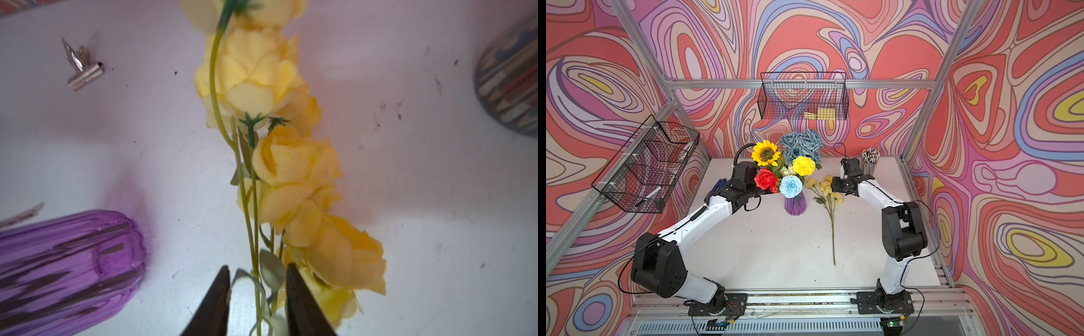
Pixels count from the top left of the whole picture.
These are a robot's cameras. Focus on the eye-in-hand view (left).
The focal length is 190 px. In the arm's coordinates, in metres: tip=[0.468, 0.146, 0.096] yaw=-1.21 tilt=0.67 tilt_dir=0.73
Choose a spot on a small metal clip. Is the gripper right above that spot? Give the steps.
Small metal clip: at (84, 69)
Going straight down, the gripper lands at: (286, 242)
Gap right in the image ≈ -0.288 m
Gap up in the image ≈ 0.208 m
Image right, in the arm's axes = (cos(yaw), sin(yaw)) = (cos(-1.21), sin(-1.21)) = (0.353, -0.936)
Image up, in the arm's axes = (-sin(yaw), cos(yaw)) = (0.936, 0.353)
Move = gap right × image right + gap up × image up = -0.288 × (0.353, -0.936) + 0.208 × (0.936, 0.353) = (0.093, 0.343) m
New position = tip + move = (0.468, 0.146) + (0.093, 0.343) = (0.561, 0.489) m
Distance to move = √(0.093² + 0.343²) = 0.355 m
Lined up (within 0.02 m)? 0.355 ≥ 0.02, so no
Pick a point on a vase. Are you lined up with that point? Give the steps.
Vase: at (67, 270)
Going straight down, the gripper lands at: (286, 242)
Gap right in the image ≈ -0.168 m
Gap up in the image ≈ -0.019 m
Image right, in the arm's axes = (cos(yaw), sin(yaw)) = (cos(-1.21), sin(-1.21)) = (0.353, -0.936)
Image up, in the arm's axes = (-sin(yaw), cos(yaw)) = (0.936, 0.353)
Move = gap right × image right + gap up × image up = -0.168 × (0.353, -0.936) + (-0.019) × (0.936, 0.353) = (-0.077, 0.151) m
New position = tip + move = (0.468, 0.146) + (-0.077, 0.151) = (0.391, 0.297) m
Distance to move = √((-0.077)² + 0.151²) = 0.169 m
Lined up (within 0.02 m)? 0.169 ≥ 0.02, so no
